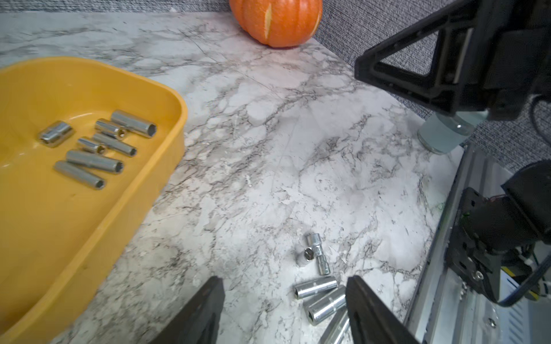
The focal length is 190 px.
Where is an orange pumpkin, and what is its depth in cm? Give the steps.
Location: (282, 23)
Edges: (239, 23), (318, 23)
Apparent span = 318 - 239 = 79 px
Actual span ~ 18.0 cm
Depth = focal length * actual span / apparent span = 190 * 18.0 / 79 = 43.3 cm
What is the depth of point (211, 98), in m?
0.31
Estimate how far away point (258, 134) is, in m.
0.30
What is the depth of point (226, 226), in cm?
21.0
